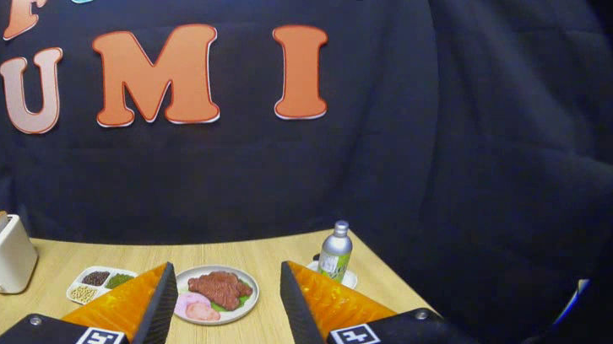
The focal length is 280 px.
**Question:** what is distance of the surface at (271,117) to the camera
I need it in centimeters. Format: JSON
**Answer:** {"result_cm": 76.2}

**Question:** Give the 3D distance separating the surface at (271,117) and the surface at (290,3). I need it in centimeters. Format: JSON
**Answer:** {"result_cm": 39.0}

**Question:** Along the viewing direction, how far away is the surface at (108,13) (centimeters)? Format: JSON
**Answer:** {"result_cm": 50.5}

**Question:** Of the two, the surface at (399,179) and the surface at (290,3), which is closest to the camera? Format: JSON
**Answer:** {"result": "surface at (290,3)"}

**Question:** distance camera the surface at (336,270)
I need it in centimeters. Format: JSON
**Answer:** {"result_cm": 55.1}

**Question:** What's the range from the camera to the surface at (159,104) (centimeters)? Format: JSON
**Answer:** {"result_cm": 65.5}

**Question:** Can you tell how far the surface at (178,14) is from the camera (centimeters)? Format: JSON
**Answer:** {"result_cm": 57.5}

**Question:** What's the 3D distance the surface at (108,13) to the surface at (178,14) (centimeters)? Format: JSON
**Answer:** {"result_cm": 21.9}

